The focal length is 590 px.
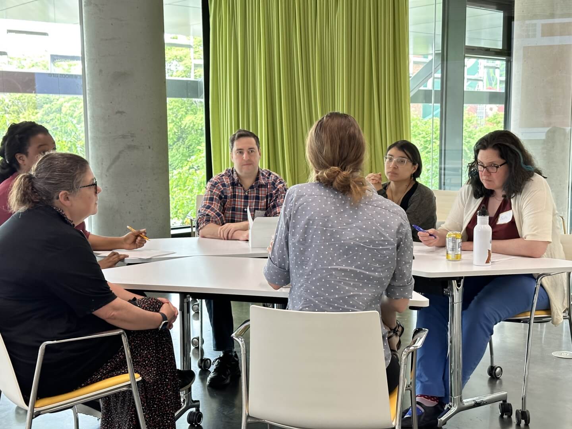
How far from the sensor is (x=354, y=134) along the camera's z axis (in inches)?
80.1

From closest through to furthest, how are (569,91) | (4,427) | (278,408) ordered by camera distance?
(278,408)
(4,427)
(569,91)

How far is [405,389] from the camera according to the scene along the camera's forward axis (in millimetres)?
2088

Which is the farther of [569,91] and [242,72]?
[242,72]

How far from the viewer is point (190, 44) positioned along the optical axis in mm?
7211

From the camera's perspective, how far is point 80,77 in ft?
20.9

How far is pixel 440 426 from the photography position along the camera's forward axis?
2748mm

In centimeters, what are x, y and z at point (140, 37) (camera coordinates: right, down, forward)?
(-132, -161, 541)

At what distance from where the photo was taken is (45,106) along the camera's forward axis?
20.3ft

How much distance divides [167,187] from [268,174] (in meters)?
1.93

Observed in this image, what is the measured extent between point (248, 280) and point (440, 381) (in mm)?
1122

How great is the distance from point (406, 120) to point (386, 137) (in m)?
0.25

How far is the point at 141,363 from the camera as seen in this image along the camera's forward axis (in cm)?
223

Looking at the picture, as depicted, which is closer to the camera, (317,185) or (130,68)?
(317,185)

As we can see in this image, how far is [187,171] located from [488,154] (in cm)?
479

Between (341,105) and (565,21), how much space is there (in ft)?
6.95

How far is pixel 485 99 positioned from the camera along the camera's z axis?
17.8ft

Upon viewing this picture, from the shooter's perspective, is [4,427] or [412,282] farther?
[4,427]

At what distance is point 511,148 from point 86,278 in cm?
222

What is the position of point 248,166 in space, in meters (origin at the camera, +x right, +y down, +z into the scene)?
(-0.25, -0.32, 3.91)

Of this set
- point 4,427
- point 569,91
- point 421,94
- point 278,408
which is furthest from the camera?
point 421,94

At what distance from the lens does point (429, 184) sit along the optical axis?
19.2 ft

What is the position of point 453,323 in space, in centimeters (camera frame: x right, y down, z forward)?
(78, 50, 275)
